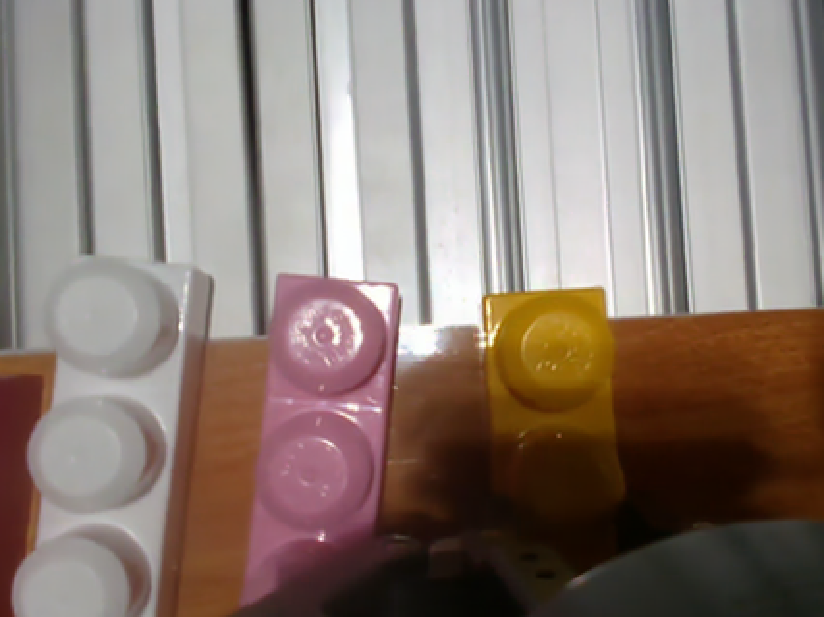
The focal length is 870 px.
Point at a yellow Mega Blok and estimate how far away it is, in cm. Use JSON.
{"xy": [556, 473], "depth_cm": 19.2}
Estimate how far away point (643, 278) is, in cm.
24.2
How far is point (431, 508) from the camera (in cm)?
23.6
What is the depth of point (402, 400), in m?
0.24
